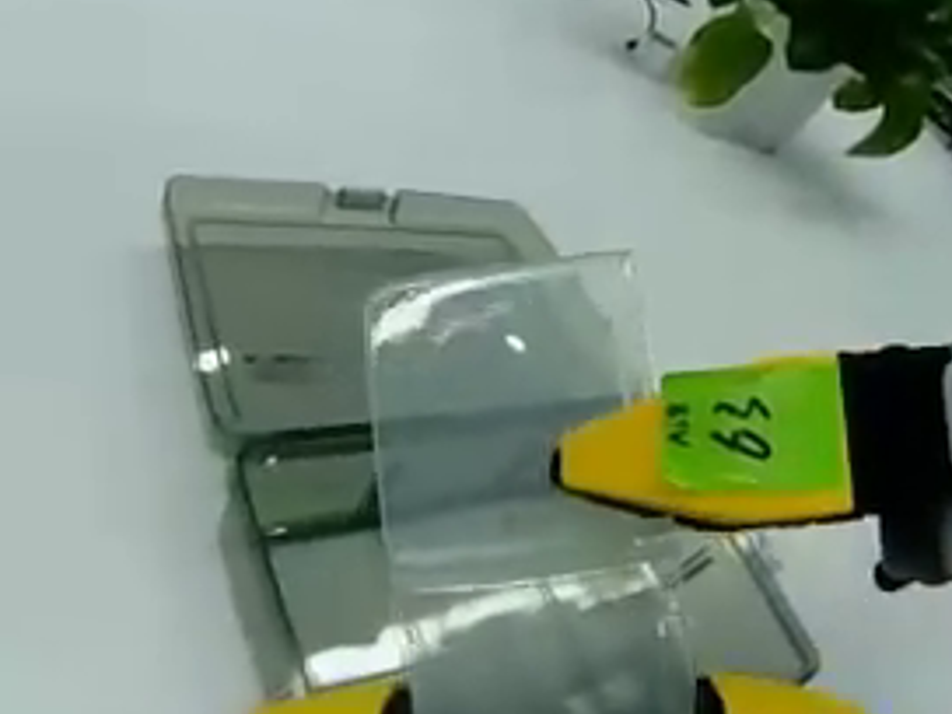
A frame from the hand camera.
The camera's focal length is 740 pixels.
real length of the small label	1.1 inches
the small label est. width	0.8 inches
range to the small label	4.5 inches
